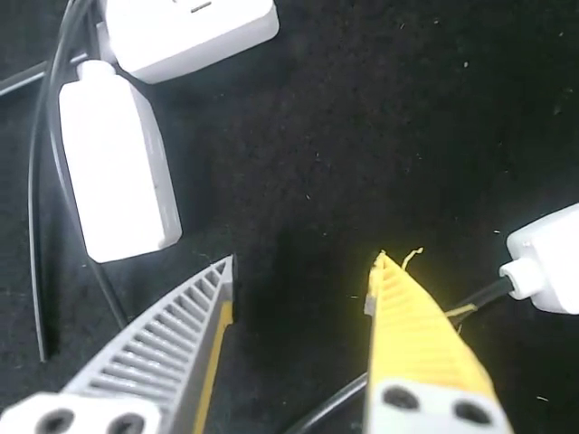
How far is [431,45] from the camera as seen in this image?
0.462 ft

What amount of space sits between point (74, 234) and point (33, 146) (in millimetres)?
31

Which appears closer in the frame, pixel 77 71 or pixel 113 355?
pixel 113 355

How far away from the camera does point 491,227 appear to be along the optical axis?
14.1 cm

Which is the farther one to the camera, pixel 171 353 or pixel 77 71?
pixel 77 71

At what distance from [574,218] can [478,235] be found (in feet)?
0.09

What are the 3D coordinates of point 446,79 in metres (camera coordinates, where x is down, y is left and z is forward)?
(-0.045, -0.057, 0.141)

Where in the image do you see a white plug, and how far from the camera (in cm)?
[113,176], 11.1 cm

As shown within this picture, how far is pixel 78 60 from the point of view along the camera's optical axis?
124 mm

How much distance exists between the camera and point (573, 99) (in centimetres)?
14.1

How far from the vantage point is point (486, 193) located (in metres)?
0.14

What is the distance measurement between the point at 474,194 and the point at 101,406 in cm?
12.7

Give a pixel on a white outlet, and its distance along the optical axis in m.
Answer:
(186, 27), 0.118 m

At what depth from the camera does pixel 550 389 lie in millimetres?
140

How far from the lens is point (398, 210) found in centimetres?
14.1

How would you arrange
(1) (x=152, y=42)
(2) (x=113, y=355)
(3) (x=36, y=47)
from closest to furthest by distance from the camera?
(2) (x=113, y=355) → (1) (x=152, y=42) → (3) (x=36, y=47)

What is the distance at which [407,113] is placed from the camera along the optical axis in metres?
0.14

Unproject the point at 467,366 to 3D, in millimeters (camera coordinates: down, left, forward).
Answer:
(32, -38, 84)
